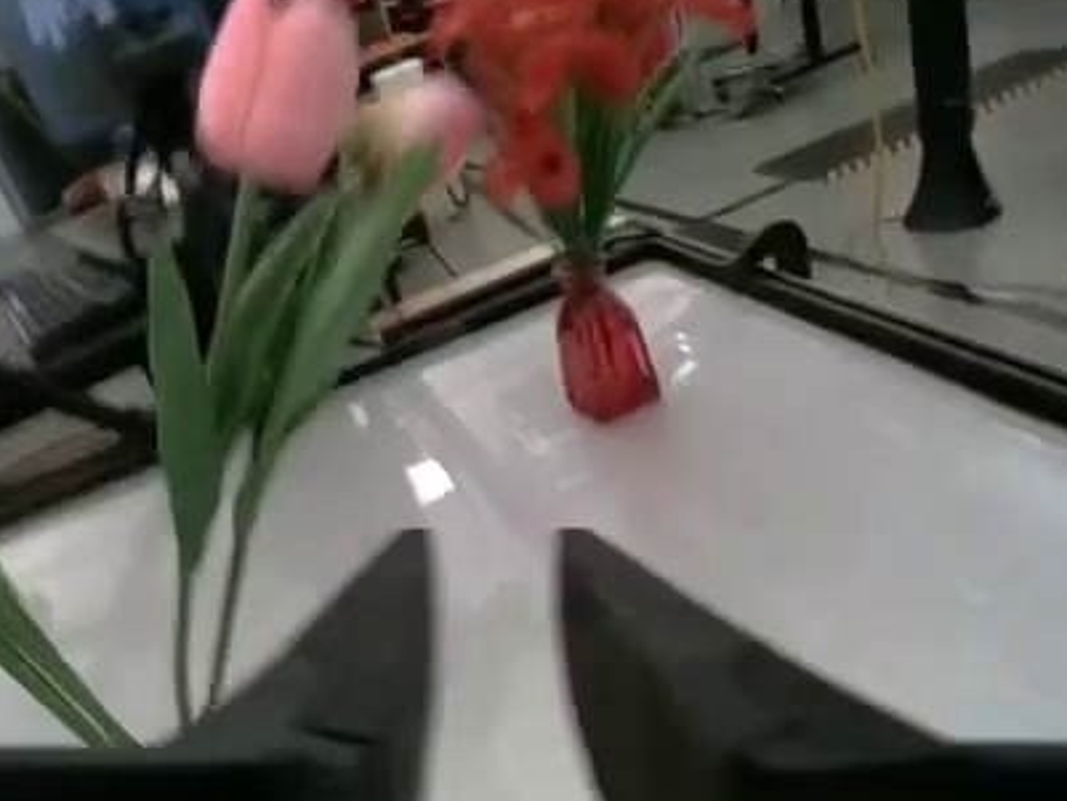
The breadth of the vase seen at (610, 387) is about 2.3 inches.
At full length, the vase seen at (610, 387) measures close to 4.6 inches.
